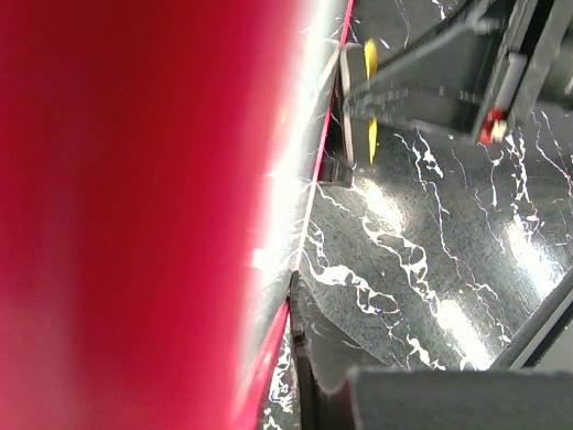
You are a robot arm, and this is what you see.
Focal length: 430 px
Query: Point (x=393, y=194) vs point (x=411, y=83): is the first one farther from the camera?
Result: Yes.
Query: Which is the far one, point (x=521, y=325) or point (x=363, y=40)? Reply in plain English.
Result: Of point (x=521, y=325) and point (x=363, y=40), the camera is farther from point (x=521, y=325).
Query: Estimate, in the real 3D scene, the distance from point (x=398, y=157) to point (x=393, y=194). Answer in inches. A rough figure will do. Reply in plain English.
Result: Point (x=393, y=194) lies at a distance from point (x=398, y=157) of about 1 inch.
